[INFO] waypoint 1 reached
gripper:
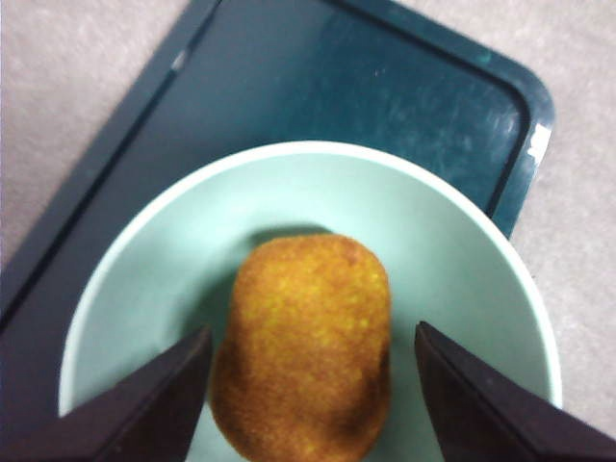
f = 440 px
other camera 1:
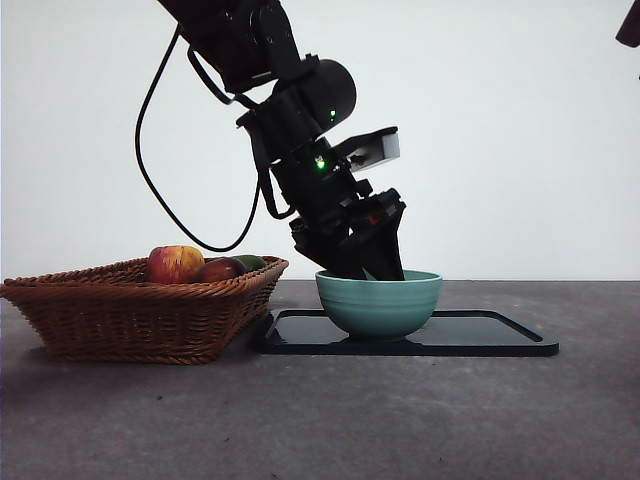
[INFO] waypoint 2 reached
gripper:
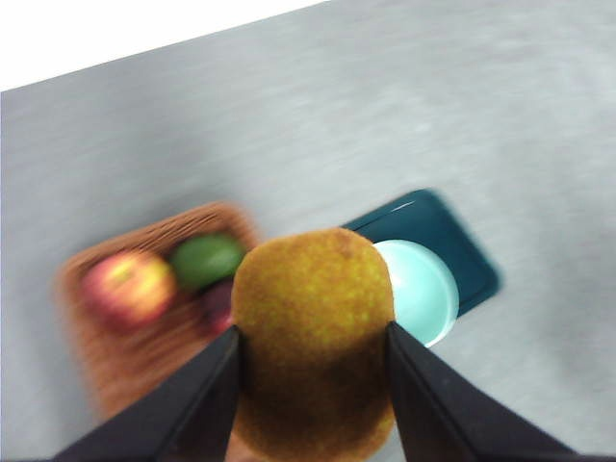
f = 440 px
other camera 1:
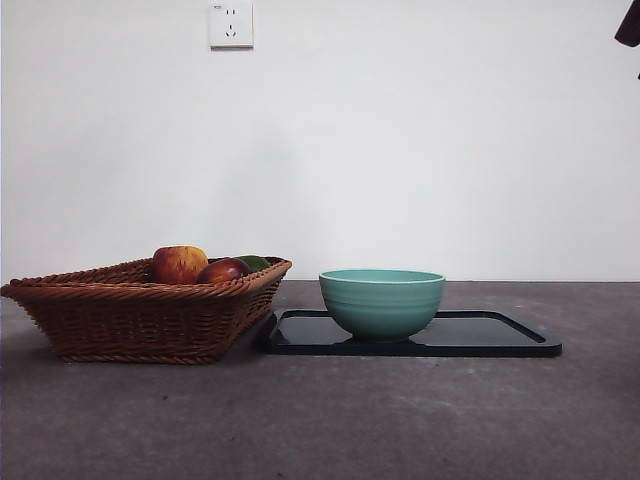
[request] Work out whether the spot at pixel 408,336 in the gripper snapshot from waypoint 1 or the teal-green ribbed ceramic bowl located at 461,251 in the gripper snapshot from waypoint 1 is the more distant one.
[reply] It would be the spot at pixel 408,336 in the gripper snapshot from waypoint 1.
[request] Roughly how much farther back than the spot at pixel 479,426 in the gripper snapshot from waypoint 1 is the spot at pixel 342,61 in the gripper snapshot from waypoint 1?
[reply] Roughly 11.0cm farther from the camera.
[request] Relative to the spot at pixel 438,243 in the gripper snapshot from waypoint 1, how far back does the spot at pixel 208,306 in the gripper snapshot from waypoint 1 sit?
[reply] About 2.3cm further away.
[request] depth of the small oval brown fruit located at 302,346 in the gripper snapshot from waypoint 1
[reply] About 11.5cm.
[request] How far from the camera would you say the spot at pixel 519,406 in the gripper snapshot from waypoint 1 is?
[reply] Roughly 7.9cm.
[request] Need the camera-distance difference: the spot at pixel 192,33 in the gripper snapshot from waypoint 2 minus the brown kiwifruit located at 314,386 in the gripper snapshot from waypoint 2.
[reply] 55.0cm farther.
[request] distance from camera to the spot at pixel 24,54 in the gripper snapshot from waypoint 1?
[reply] About 18.7cm from the camera.
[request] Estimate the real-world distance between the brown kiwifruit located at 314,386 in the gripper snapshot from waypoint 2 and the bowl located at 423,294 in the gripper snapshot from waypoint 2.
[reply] That's roughly 41.2cm.
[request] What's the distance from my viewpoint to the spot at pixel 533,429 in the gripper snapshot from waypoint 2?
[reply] Maybe 7.3cm.
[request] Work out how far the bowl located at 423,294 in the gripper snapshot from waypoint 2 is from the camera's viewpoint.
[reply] The depth is 49.9cm.
